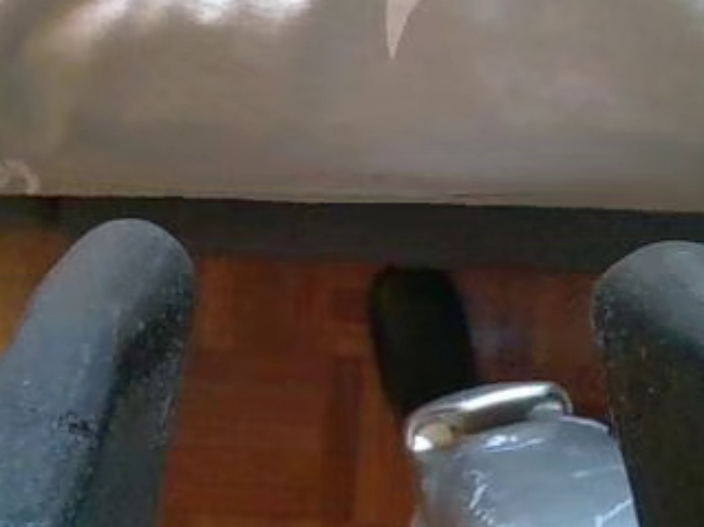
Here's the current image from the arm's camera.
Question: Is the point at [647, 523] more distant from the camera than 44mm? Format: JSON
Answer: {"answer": true}

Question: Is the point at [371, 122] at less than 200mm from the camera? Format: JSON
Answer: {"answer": false}

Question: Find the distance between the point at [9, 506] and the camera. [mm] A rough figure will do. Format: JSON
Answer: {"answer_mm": 57}

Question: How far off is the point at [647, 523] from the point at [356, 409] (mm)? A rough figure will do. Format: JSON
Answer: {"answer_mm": 609}

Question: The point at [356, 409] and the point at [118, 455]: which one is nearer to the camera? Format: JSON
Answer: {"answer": "point at [118, 455]"}

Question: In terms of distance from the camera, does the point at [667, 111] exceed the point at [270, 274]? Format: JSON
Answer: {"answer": false}

